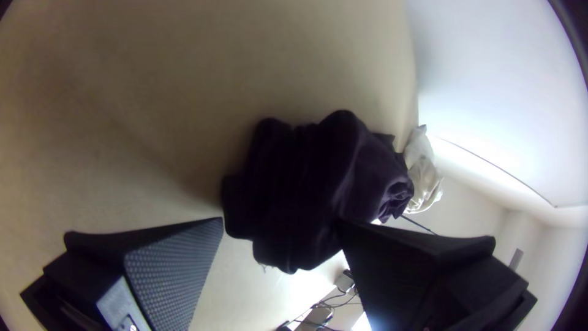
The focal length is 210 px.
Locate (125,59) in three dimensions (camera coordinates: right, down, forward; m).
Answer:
(-0.062, -0.045, 0.060)

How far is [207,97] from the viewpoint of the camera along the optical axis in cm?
9.7

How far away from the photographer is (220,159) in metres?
0.118

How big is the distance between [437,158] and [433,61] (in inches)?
47.95

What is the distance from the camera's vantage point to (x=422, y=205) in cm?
61.5

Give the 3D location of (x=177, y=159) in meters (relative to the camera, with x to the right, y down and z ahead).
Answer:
(-0.051, -0.005, 0.098)

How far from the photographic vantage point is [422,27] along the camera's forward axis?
1.185ft

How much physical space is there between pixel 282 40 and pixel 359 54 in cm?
11.3

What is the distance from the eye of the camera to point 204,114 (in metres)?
0.100

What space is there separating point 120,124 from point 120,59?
0.028 m

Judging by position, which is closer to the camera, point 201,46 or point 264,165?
point 201,46

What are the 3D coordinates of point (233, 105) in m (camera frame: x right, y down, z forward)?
(-0.025, -0.035, 0.110)

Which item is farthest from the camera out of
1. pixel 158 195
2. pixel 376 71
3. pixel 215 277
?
pixel 376 71

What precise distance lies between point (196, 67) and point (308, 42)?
85mm

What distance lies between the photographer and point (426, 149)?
1.907 feet

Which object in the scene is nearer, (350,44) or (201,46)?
(201,46)

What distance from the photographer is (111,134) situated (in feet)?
0.224

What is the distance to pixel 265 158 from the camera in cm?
12.5

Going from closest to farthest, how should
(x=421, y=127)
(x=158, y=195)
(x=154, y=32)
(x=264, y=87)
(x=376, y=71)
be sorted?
1. (x=154, y=32)
2. (x=158, y=195)
3. (x=264, y=87)
4. (x=376, y=71)
5. (x=421, y=127)

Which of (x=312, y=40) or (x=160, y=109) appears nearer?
(x=160, y=109)

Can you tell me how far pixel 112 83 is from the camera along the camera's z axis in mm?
60

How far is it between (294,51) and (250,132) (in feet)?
0.202

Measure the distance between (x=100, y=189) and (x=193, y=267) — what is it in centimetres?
5.6
